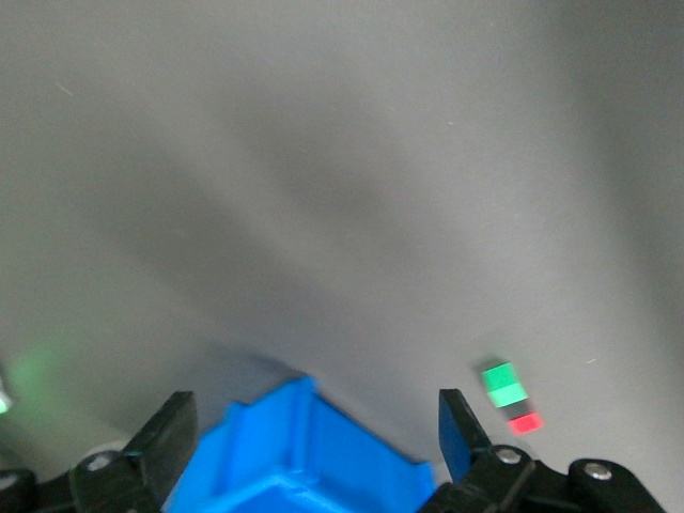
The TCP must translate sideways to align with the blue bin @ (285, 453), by 2.2in left.
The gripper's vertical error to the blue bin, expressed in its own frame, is 6.8in down.
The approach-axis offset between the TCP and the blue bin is 10.8in.
